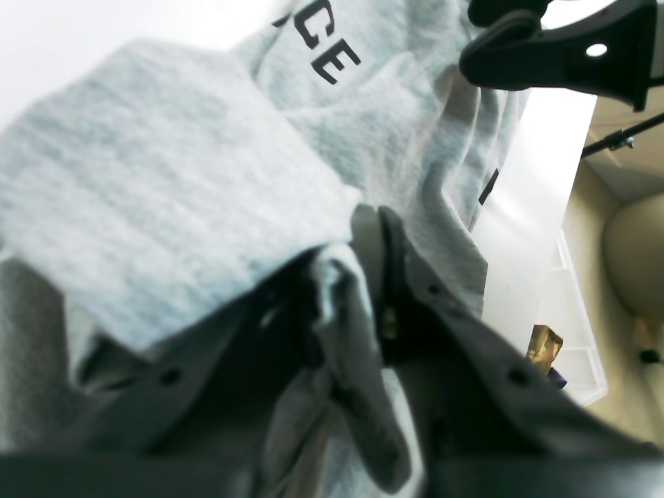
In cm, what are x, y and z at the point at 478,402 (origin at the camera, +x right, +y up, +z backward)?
(2.4, -2.6, -6.1)

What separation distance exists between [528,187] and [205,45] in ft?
0.81

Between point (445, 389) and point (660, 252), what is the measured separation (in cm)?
188.0

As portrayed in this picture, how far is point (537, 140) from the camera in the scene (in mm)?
304

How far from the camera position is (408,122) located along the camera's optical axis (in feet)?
0.65

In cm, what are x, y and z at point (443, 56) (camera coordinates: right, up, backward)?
(6.4, 11.1, -21.4)

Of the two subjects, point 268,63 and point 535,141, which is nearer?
point 268,63

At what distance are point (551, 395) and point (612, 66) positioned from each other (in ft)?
0.59

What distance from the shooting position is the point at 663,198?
149.5 centimetres

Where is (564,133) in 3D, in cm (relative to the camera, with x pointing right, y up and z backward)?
(20.8, 10.4, -32.6)

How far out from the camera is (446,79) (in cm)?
21.4

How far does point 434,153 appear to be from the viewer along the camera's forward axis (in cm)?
21.8

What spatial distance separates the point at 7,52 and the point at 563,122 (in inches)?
14.90

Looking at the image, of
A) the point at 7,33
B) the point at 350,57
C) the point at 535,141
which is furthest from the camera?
the point at 535,141

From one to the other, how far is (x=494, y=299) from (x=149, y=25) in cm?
24.9

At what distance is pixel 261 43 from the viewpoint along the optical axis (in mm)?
188

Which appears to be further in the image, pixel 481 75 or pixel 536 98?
pixel 536 98

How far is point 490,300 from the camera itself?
0.822ft

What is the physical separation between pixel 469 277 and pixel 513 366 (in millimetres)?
158

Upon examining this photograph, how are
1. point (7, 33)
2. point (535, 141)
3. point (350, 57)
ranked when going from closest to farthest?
point (7, 33) → point (350, 57) → point (535, 141)

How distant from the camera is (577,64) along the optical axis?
17.0cm

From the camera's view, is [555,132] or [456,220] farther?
[555,132]

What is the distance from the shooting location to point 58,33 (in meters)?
0.15
